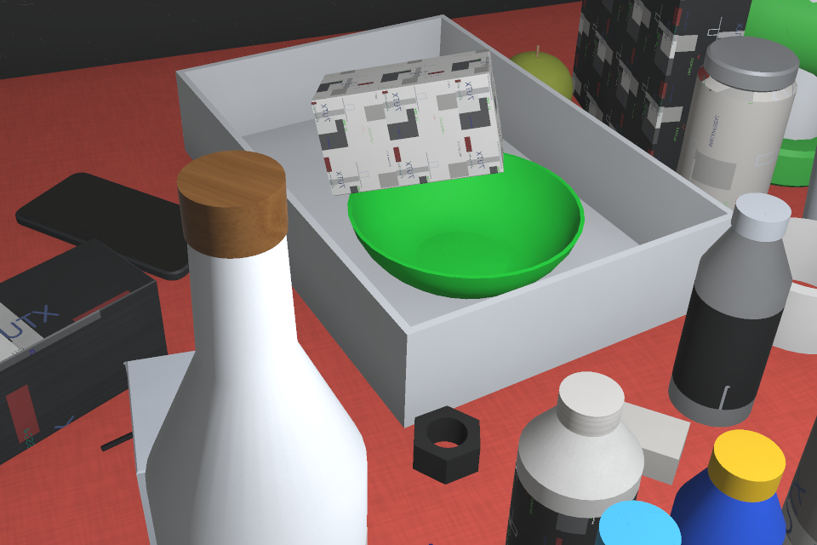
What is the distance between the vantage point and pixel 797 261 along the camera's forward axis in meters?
0.746

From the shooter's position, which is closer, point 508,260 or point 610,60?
point 508,260

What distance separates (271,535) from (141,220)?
50.1 centimetres

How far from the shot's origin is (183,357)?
55.8 centimetres

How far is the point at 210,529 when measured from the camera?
32.2 centimetres

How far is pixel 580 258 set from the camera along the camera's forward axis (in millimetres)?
765

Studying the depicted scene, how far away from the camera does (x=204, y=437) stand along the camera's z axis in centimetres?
31.6

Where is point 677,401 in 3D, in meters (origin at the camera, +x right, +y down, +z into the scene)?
(0.170, 0.081, 0.640)

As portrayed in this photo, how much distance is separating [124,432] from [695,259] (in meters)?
0.388

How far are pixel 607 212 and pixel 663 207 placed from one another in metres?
0.067

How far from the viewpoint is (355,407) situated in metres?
0.637

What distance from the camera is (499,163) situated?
2.324 ft

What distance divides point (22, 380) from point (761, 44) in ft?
1.796

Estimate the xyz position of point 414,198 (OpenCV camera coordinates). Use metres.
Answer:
(0.005, -0.057, 0.789)

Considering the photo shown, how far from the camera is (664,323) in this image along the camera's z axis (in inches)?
28.00

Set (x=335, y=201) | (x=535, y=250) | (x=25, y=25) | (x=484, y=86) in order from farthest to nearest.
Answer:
(x=25, y=25) > (x=335, y=201) > (x=535, y=250) > (x=484, y=86)
